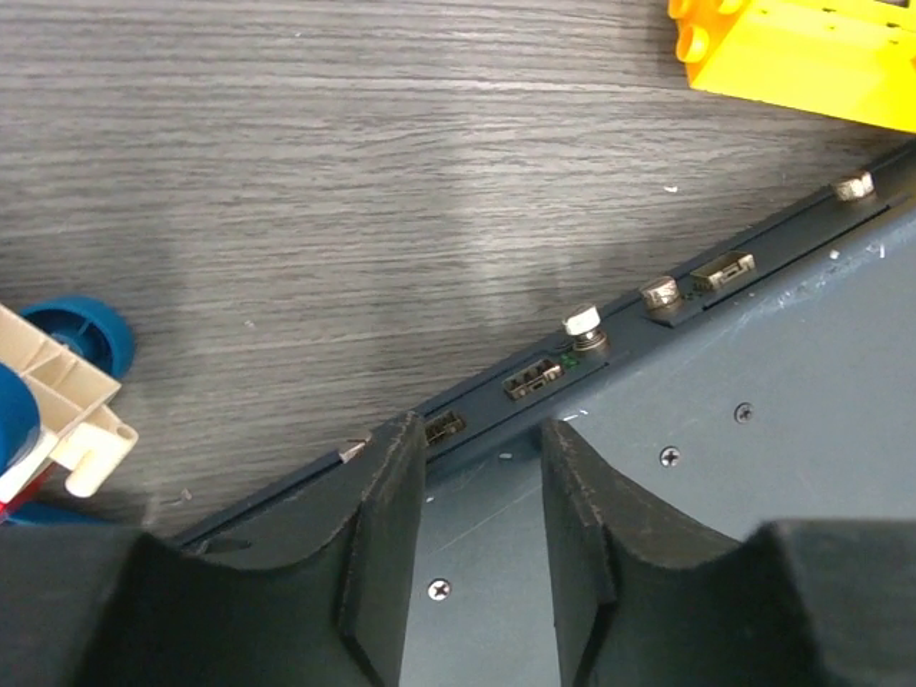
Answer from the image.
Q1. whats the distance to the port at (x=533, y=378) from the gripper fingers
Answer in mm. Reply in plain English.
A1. That's about 24 millimetres.

